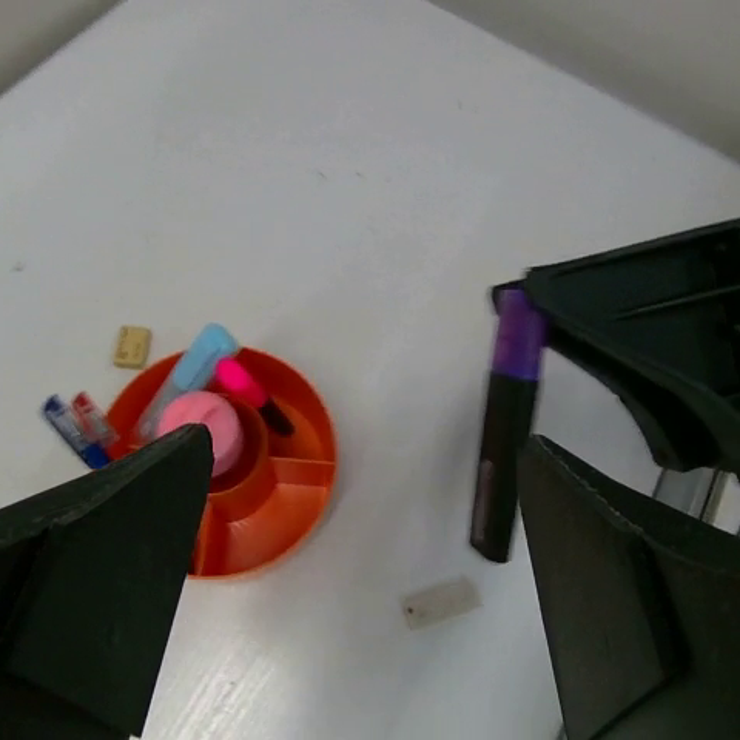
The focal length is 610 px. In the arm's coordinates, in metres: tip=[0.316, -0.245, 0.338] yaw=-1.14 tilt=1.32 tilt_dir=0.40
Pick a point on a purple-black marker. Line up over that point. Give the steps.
Purple-black marker: pixel (514, 378)
Going straight down, the gripper lands at: (325, 585)
Offset right in the image ≈ 0.060 m
Offset up in the image ≈ 0.046 m
Image right, in the arm's axes = (cos(yaw), sin(yaw)) = (cos(-1.14), sin(-1.14)) = (0.418, -0.909)
Image up, in the arm's axes = (-sin(yaw), cos(yaw)) = (0.909, 0.418)
Move = offset right * image right + offset up * image up = 0.060 * (0.418, -0.909) + 0.046 * (0.909, 0.418) = (0.067, -0.035) m
Target = tip + move = (0.316, -0.245) + (0.067, -0.035) = (0.383, -0.280) m
Distance to move = sqrt(0.067^2 + (-0.035)^2) = 0.076 m
Lined up already (within 0.02 m)? 0.076 >= 0.02, so no
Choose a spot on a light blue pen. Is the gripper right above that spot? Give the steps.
Light blue pen: pixel (191, 373)
Going straight down, the gripper lands at: (325, 585)
Offset right in the image ≈ -0.089 m
Offset up in the image ≈ 0.106 m
Image right, in the arm's axes = (cos(yaw), sin(yaw)) = (cos(-1.14), sin(-1.14)) = (0.418, -0.909)
Image up, in the arm's axes = (-sin(yaw), cos(yaw)) = (0.909, 0.418)
Move = offset right * image right + offset up * image up = -0.089 * (0.418, -0.909) + 0.106 * (0.909, 0.418) = (0.059, 0.125) m
Target = tip + move = (0.316, -0.245) + (0.059, 0.125) = (0.375, -0.120) m
Distance to move = sqrt(0.059^2 + 0.125^2) = 0.138 m
Lined up (within 0.02 m)? 0.138 >= 0.02, so no
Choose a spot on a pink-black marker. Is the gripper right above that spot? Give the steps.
Pink-black marker: pixel (233, 376)
Going straight down, the gripper lands at: (325, 585)
Offset right in the image ≈ -0.062 m
Offset up in the image ≈ 0.100 m
Image right, in the arm's axes = (cos(yaw), sin(yaw)) = (cos(-1.14), sin(-1.14)) = (0.418, -0.909)
Image up, in the arm's axes = (-sin(yaw), cos(yaw)) = (0.909, 0.418)
Move = offset right * image right + offset up * image up = -0.062 * (0.418, -0.909) + 0.100 * (0.909, 0.418) = (0.065, 0.098) m
Target = tip + move = (0.316, -0.245) + (0.065, 0.098) = (0.381, -0.147) m
Distance to move = sqrt(0.065^2 + 0.098^2) = 0.118 m
Lined up (within 0.02 m)? 0.118 >= 0.02, so no
